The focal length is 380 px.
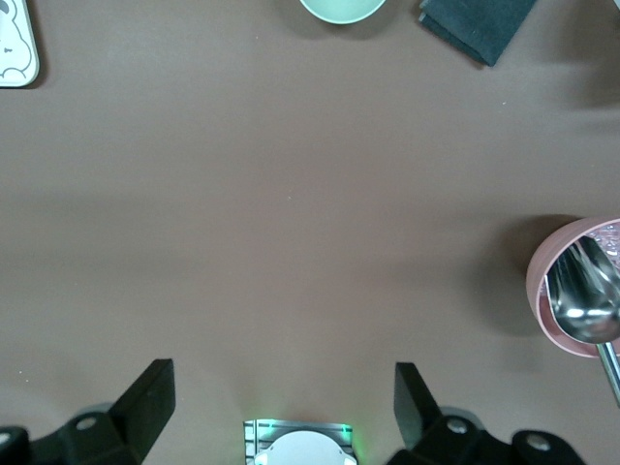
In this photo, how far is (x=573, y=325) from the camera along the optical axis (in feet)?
1.675

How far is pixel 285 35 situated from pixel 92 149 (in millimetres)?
315

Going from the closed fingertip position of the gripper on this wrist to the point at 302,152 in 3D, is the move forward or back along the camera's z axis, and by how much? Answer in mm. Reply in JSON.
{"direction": "forward", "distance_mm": 358}

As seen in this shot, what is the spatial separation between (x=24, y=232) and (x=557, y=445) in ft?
2.305

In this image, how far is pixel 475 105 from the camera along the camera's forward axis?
0.493 m

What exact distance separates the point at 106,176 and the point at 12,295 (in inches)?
10.90

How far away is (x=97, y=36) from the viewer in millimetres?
484

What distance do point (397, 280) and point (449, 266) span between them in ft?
0.265

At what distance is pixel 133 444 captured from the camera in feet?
0.379

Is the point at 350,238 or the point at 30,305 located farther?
the point at 30,305

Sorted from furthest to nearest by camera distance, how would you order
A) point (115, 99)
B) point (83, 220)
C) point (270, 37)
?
point (83, 220) → point (115, 99) → point (270, 37)

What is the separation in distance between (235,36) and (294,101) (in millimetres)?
109

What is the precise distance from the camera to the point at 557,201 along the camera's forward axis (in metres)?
0.529

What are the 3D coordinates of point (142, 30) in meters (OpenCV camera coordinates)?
(-0.219, -0.263, 0.480)

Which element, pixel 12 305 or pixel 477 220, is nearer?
pixel 477 220

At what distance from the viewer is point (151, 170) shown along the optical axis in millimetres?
537

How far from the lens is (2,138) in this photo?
531 millimetres

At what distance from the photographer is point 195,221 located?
0.559 m

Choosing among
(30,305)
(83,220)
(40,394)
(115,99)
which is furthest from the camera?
(40,394)

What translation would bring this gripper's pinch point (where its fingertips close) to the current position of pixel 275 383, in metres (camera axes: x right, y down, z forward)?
(-0.053, 0.198, 0.482)

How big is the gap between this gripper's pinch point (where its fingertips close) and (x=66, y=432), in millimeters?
84

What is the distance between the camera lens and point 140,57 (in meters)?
0.490

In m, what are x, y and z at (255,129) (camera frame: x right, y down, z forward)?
(-0.078, -0.144, 0.514)

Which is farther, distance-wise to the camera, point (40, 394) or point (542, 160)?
point (40, 394)

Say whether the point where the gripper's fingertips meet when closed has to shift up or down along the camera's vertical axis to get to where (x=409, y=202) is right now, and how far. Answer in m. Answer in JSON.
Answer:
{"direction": "up", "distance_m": 0.104}

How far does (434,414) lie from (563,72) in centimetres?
53.1

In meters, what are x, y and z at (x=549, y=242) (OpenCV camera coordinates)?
(0.320, 0.012, 0.501)
